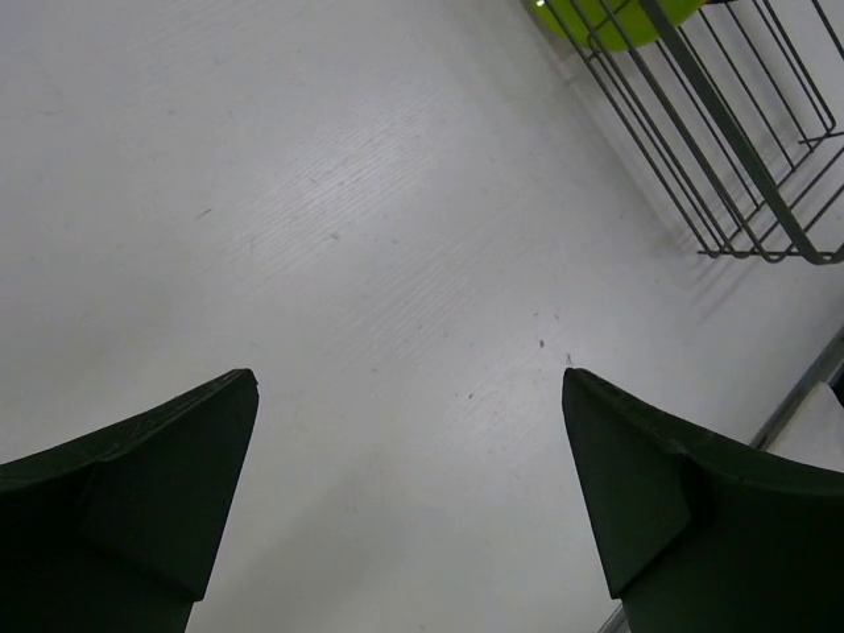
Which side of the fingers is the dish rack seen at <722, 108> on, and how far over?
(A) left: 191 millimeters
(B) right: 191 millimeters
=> B
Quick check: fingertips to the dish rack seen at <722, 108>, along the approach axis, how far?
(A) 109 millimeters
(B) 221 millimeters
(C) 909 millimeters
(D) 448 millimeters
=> B
